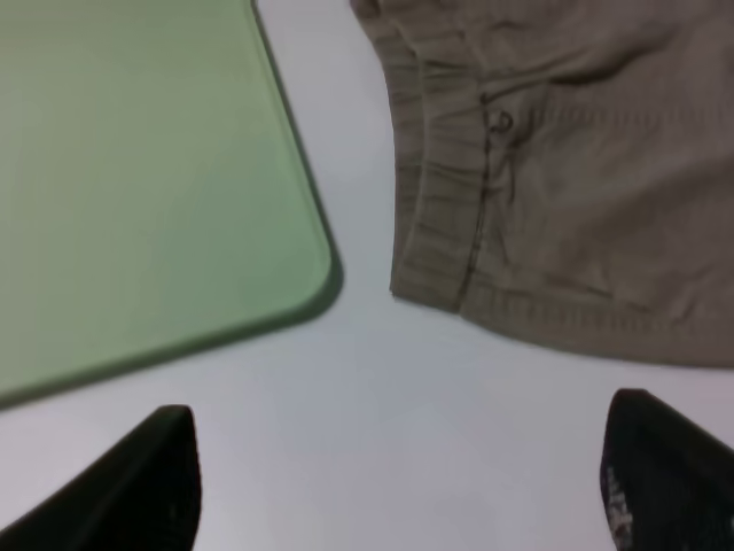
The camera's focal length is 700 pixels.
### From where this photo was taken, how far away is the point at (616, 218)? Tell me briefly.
42.9 centimetres from the camera.

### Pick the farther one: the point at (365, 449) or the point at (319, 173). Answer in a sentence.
The farther one is the point at (319, 173).

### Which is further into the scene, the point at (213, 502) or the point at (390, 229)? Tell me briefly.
Probably the point at (390, 229).

